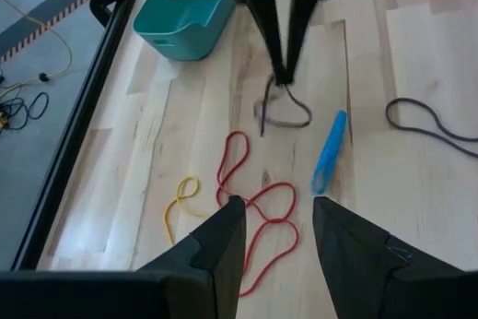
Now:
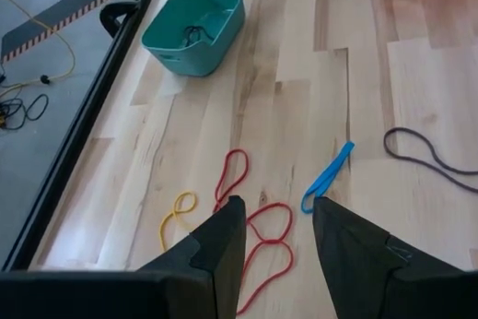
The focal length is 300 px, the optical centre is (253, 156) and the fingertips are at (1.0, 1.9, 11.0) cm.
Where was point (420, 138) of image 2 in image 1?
[423, 108]
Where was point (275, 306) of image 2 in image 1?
[283, 285]
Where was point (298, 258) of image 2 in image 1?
[304, 235]
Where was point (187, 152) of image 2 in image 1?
[187, 137]
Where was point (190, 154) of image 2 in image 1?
[190, 139]
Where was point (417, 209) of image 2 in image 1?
[423, 180]
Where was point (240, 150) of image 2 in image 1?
[240, 132]
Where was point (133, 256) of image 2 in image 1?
[139, 244]
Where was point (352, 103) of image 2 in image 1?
[351, 77]
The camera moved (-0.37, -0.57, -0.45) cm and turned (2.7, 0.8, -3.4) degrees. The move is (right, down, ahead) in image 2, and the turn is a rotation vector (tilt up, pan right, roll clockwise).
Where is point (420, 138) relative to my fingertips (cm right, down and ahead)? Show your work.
In image 1: (423, 108)
Lens distortion: small
Corrected for the turn = (423, 108) rotated by (-2.7, -0.8, 3.4) degrees = (419, 133)
Disparity in y = 133 − 138 = -5 px, too small to triangulate
Depth by eye ≈ 28.2 cm
Right of the camera ≈ 15.9 cm
Down from the camera ≈ -1.7 cm
Offset = (right, down, depth) − fingertips = (15.9, -1.7, 28.2) − (1.0, 1.9, 11.0) = (14.9, -3.6, 17.2) cm
Is that point where the fingertips would close? no
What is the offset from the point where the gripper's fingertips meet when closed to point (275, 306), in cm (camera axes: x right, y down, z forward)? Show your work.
In image 1: (283, 285)
Lens distortion: small
Corrected for the turn = (283, 285) rotated by (-2.7, -0.8, 3.4) degrees = (271, 303)
Disparity in x = 271 − 275 = -4 px, too small to triangulate
Depth by eye ≈ 24.9 cm
Right of the camera = (x − centre x) × depth / focal length = (275 − 253) × 24.9 / 300 = 1.8 cm
Down from the camera = (y − centre y) × depth / focal length = (306 − 156) × 24.9 / 300 = 12.4 cm
Offset = (right, down, depth) − fingertips = (1.8, 12.4, 24.9) − (1.0, 1.9, 11.0) = (0.8, 10.5, 13.9) cm
Is that point where the fingertips would close? no
